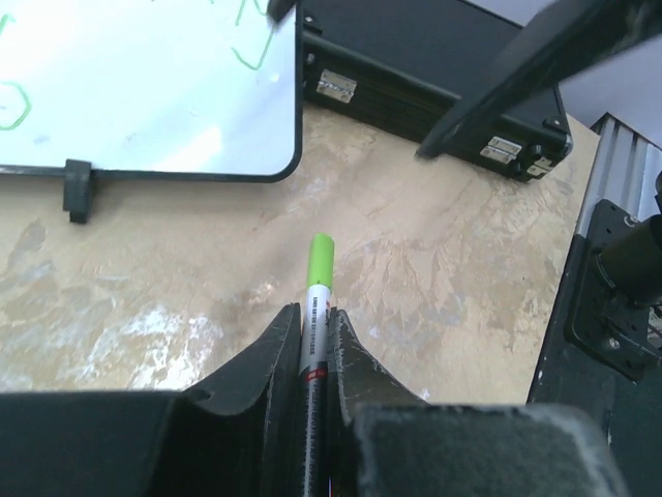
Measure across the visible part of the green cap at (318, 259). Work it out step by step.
Actual size ≈ 1.1 cm
Edges: (308, 259), (333, 261)
Size in pixels = √((333 - 308)² + (261 - 259)²) = 25 px
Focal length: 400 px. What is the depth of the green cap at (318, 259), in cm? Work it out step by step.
Depth = focal length × actual size / size in pixels = 400 × 1.1 / 25 = 17.6 cm
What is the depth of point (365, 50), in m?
0.35
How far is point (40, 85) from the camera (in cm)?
23.2
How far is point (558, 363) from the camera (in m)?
0.32
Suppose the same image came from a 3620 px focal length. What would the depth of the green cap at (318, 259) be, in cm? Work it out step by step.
Depth = focal length × actual size / size in pixels = 3620 × 1.1 / 25 = 159.3 cm
